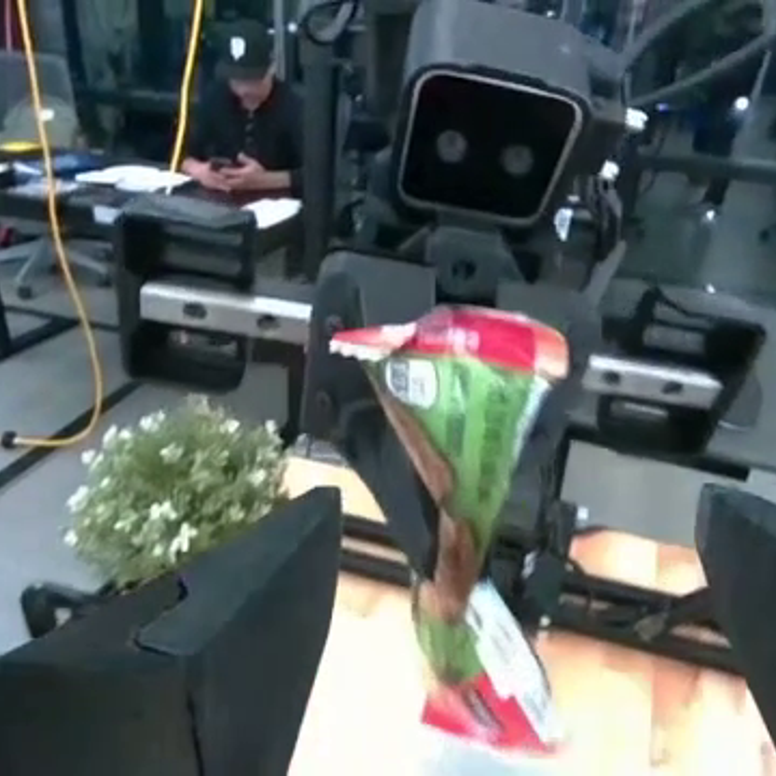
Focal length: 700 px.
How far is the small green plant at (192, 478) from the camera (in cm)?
59.7
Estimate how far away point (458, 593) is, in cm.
14.2
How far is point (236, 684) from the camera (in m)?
0.07
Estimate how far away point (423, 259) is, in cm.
21.3
